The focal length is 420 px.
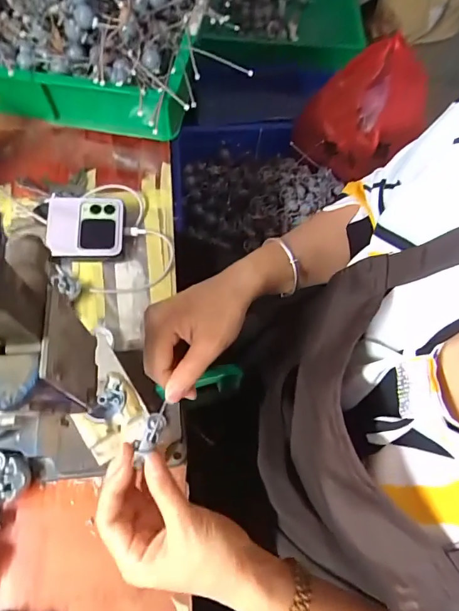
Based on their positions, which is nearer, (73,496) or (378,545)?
(378,545)

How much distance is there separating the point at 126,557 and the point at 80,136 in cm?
54.4

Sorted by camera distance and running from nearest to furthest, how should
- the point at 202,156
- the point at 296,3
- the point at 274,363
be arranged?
the point at 274,363 → the point at 202,156 → the point at 296,3

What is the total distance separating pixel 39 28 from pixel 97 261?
0.331 metres

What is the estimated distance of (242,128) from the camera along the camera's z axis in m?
1.220

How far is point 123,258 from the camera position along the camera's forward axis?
512mm

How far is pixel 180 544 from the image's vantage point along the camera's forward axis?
0.292m

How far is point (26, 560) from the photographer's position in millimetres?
379

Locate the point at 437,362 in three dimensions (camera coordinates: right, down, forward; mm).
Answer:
(123, 34, 251)

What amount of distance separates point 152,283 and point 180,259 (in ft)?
1.493

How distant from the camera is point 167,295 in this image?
0.505m

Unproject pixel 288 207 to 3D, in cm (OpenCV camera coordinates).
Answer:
(13.0, -21.6, 93.2)

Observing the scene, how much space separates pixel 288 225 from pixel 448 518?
0.746 metres

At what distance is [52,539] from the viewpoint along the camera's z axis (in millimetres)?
386

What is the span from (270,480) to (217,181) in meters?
0.809

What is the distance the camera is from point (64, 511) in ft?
1.296

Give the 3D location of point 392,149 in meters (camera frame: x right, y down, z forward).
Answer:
(0.388, -0.371, 1.010)

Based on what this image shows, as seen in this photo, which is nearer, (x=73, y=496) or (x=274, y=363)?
(x=73, y=496)

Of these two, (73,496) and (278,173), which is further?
(278,173)

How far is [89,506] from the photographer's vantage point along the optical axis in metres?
0.397

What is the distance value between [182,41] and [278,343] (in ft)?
1.462

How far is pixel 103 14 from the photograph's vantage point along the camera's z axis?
1.806ft

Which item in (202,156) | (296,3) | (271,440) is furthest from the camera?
(296,3)
